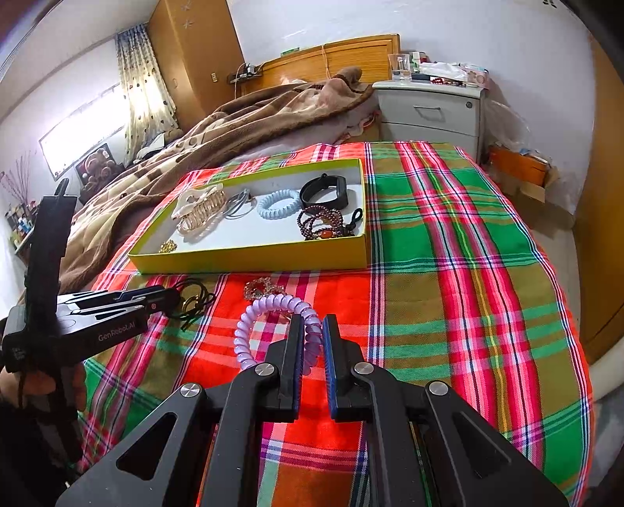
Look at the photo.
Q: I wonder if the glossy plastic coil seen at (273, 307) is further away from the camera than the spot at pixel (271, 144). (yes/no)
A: No
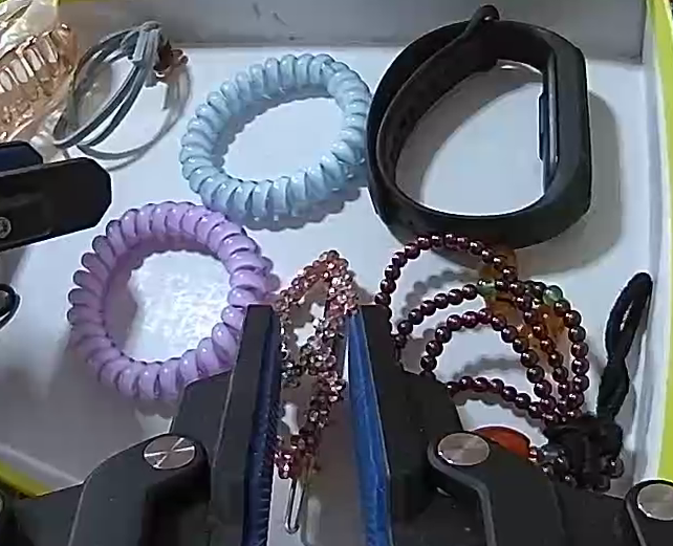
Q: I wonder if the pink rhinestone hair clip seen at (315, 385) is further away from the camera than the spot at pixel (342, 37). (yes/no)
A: No
